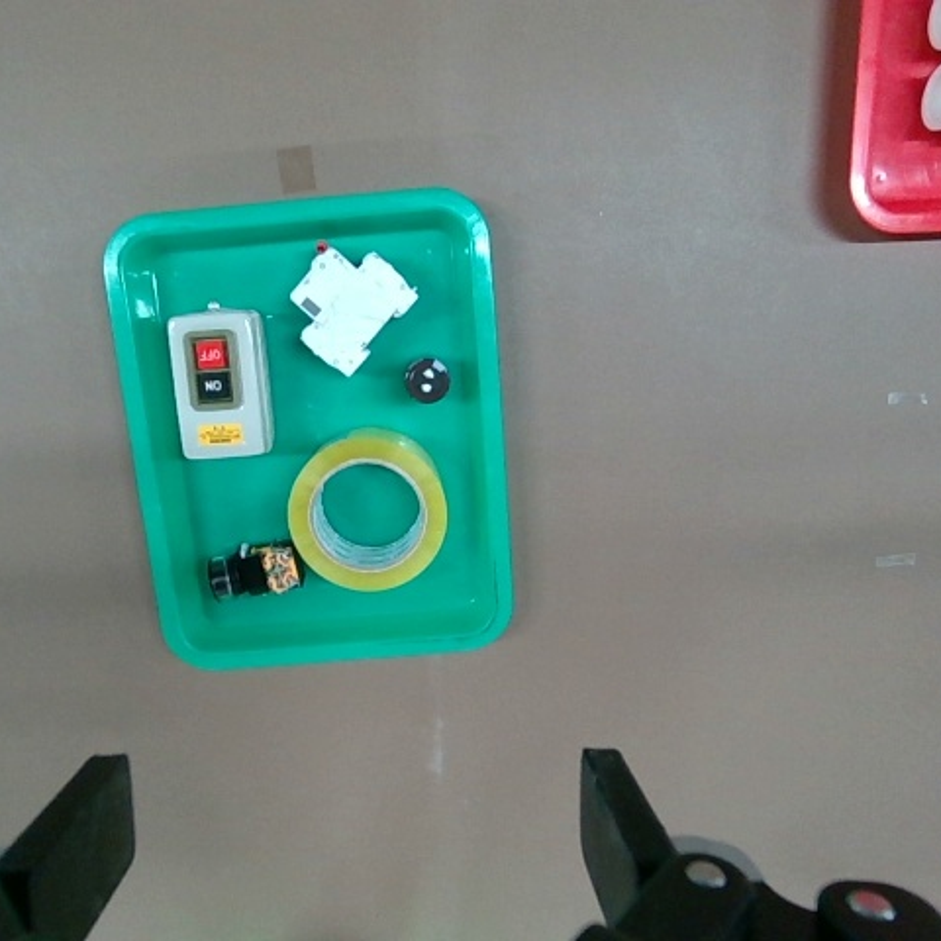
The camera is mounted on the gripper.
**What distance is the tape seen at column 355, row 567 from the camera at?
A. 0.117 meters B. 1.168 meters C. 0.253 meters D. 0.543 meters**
D. 0.543 meters

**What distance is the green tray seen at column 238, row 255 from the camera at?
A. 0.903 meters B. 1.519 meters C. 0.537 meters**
C. 0.537 meters

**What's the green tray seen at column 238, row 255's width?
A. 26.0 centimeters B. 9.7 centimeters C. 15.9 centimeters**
A. 26.0 centimeters

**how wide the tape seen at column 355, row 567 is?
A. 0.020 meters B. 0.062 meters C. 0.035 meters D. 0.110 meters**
D. 0.110 meters

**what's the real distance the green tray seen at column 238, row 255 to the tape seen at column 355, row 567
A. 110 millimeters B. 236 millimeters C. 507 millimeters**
B. 236 millimeters

